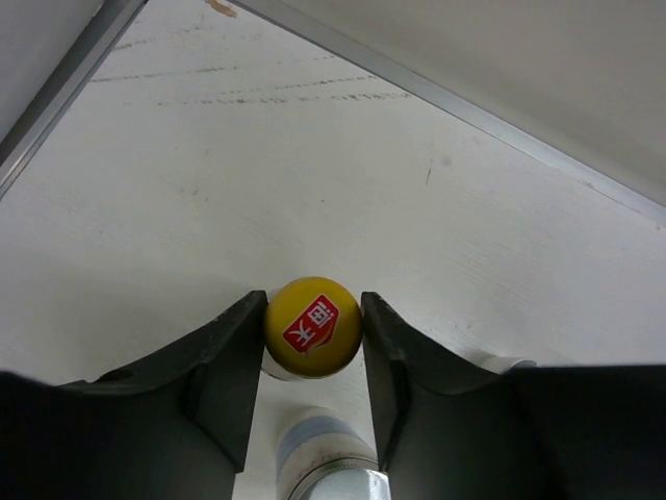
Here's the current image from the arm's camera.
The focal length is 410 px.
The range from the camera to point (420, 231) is 14 inches.
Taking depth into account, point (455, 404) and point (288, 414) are 11 inches apart.
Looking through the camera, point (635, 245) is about 15 inches away.
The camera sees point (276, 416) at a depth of 12 inches.
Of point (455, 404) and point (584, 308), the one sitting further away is point (584, 308).
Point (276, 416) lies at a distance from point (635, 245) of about 14 inches.
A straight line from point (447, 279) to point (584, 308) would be 5 inches long.
